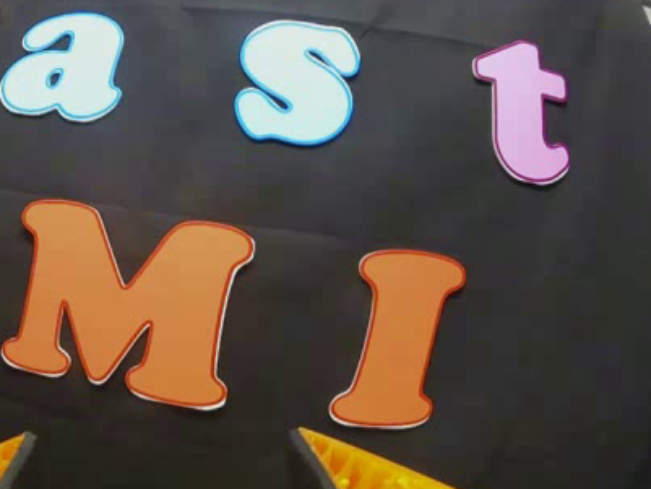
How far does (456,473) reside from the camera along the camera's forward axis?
773 mm

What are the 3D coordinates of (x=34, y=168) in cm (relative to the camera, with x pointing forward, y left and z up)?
(72.0, 44.7, 13.5)

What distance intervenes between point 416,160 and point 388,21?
27.2 centimetres

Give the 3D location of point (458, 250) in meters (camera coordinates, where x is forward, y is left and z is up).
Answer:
(0.795, -0.207, -0.013)

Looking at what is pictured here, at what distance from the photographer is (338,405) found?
74.7 centimetres

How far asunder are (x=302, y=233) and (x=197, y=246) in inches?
6.02

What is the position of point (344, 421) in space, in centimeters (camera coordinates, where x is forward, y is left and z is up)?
(74.8, -4.3, -29.5)

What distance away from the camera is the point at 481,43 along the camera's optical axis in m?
0.842

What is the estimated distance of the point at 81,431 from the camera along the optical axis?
0.712 m

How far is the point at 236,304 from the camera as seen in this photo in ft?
2.434

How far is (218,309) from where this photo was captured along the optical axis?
72.8cm

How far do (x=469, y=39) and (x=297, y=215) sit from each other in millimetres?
470

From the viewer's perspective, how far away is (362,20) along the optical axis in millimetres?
811

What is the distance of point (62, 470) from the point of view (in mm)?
707

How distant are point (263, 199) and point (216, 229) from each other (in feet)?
0.283

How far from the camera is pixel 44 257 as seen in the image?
27.51 inches

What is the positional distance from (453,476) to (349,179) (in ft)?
1.849

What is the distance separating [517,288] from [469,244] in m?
0.117
